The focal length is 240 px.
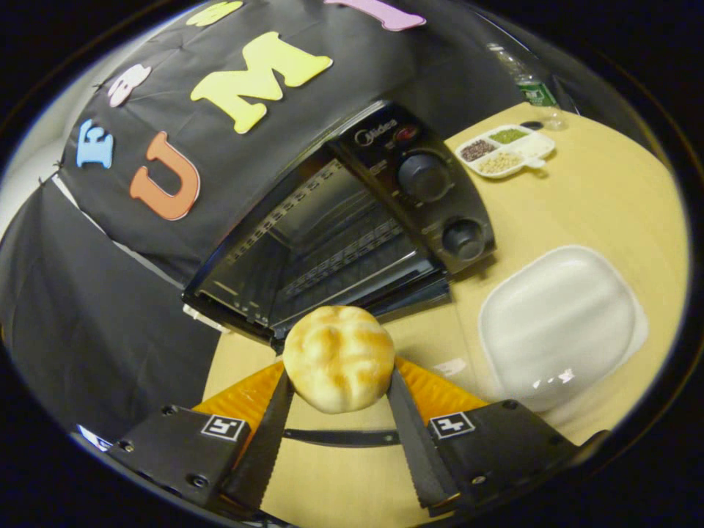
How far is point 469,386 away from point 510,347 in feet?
0.181

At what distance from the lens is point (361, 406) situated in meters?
0.103

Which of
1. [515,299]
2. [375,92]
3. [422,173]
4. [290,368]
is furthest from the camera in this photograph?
[375,92]

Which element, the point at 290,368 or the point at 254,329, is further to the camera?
the point at 254,329

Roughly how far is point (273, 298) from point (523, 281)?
0.334m

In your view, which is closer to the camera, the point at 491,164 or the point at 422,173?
the point at 422,173

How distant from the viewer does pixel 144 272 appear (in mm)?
578

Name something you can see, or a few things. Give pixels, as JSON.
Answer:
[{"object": "square white plate", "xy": [558, 323]}, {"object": "light wooden table", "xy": [606, 198]}, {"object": "black electric countertop oven", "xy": [349, 227]}]

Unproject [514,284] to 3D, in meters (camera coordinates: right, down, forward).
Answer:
(0.167, 0.023, 0.197)

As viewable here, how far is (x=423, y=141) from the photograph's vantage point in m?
0.138

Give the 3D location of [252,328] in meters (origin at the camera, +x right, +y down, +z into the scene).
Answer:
(-0.145, 0.107, 0.311)

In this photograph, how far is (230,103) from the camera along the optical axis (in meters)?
0.436

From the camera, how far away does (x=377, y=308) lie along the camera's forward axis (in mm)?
272

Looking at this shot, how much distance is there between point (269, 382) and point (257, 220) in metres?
0.146

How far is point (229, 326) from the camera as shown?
29.4 centimetres

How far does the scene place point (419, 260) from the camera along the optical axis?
242 mm

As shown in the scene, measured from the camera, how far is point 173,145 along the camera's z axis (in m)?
0.479

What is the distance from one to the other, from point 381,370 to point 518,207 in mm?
288
